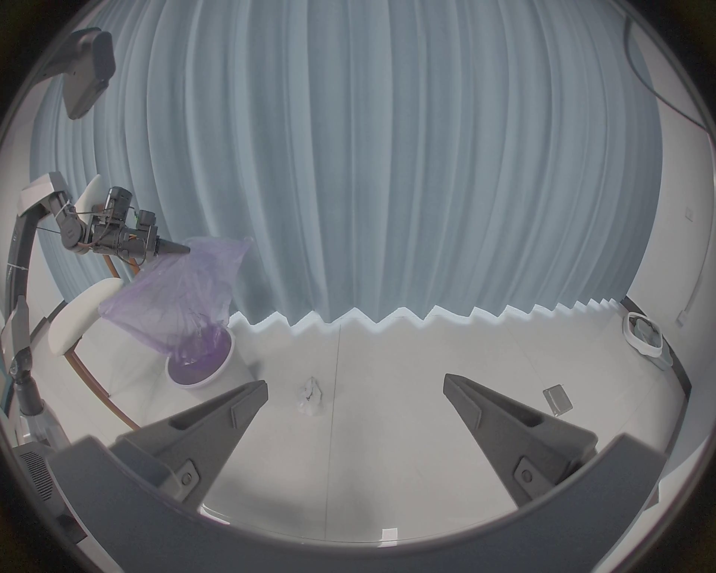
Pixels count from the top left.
farther target (the surface at (273,291), the surface at (300,210)) ... The surface at (273,291)
the surface at (338,304) distance from lens ... 783 mm
farther one between the surface at (295,251) and the surface at (298,422) ... The surface at (295,251)
viewer distance to the surface at (367,120) ... 430 mm
depth at the surface at (381,179) ... 495 mm
